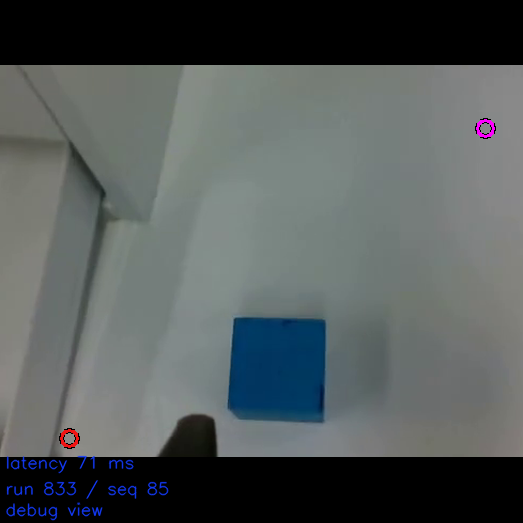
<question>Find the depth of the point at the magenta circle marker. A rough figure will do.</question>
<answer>Approximately 45 cm.</answer>
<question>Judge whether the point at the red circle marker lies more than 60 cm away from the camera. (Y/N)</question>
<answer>N.</answer>
